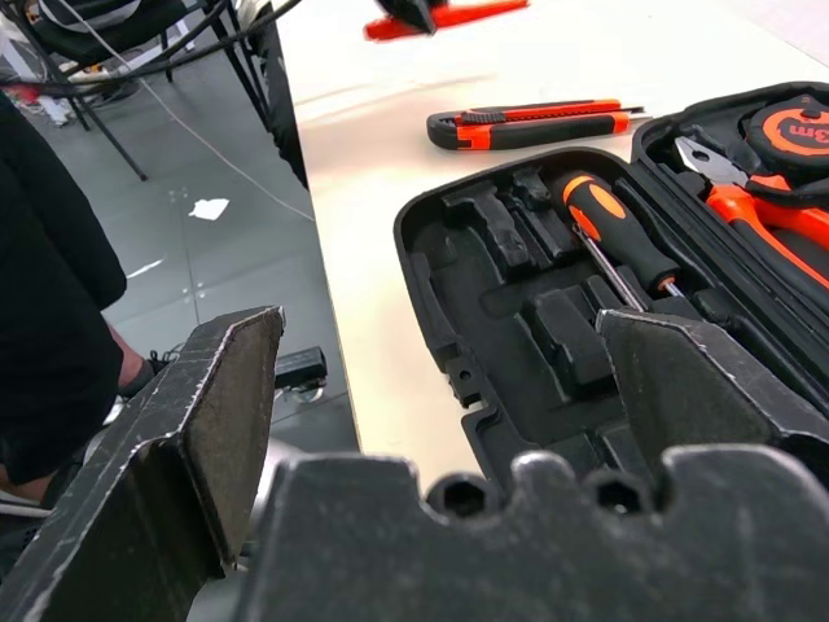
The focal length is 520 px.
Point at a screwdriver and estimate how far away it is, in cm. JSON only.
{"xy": [621, 236], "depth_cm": 25.8}
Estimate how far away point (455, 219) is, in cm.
29.5
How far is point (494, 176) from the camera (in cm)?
29.4
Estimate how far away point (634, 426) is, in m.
0.091
